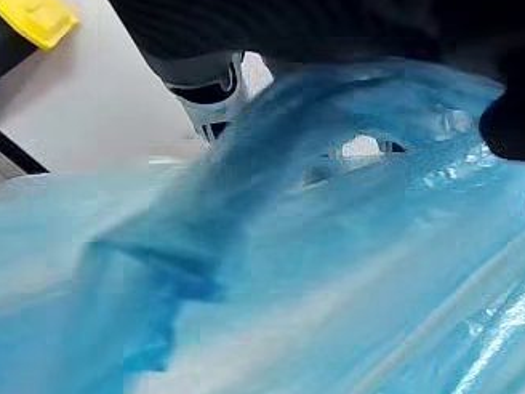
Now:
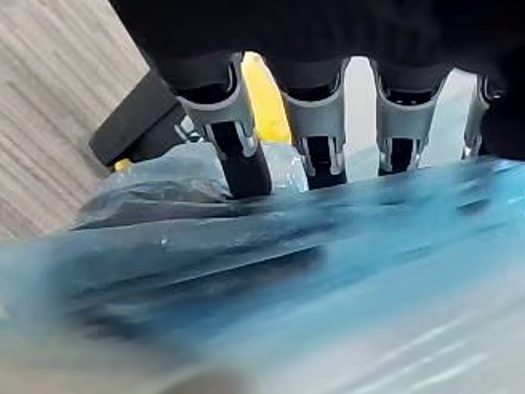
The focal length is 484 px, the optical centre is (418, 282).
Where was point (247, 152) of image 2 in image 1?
moved
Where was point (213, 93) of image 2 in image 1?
on the gripper
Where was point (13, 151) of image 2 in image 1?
out of view
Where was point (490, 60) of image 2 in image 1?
on the gripper
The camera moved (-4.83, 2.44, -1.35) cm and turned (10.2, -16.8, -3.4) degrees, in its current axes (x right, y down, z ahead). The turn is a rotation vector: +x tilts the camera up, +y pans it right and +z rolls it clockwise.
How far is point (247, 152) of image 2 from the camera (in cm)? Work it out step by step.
Match in image 1: it moved, so can't triangulate
Depth ~ 14.4 cm
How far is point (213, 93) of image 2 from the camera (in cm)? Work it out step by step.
Match in image 1: it moves with the camera, so can't triangulate
Depth ~ 13.0 cm
